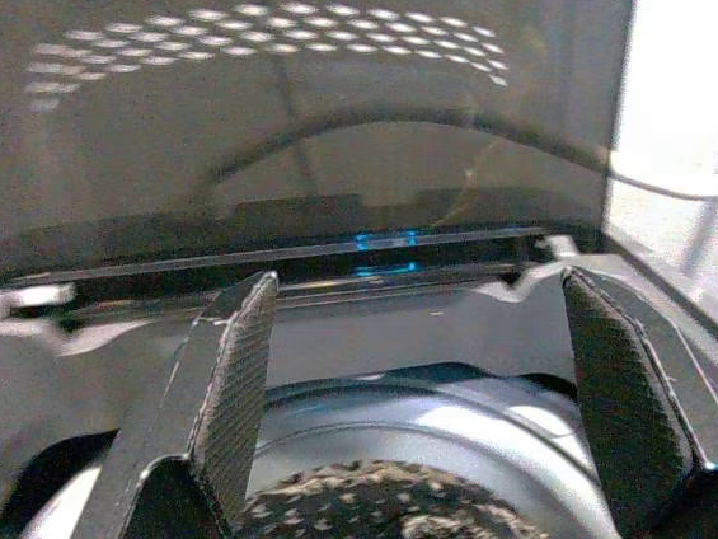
### Estimate the camera's range to the surface at 511,37. Report lengths in cm. Number only.
30.9

### How far is the surface at 498,196 from where the picture was taken? Report lengths in cm. Number only.
36.2

### Tell me the distance from the viewpoint to the surface at 57,172. Report lengths in cm. Number only.
31.0

### Please report how much more distance separates the camera from the surface at 380,394 than from the surface at 56,298. Report lengths in cm. Number only.
12.8

### Would you say the surface at 336,474 sits under 77 cm away from the camera? True or false?
True

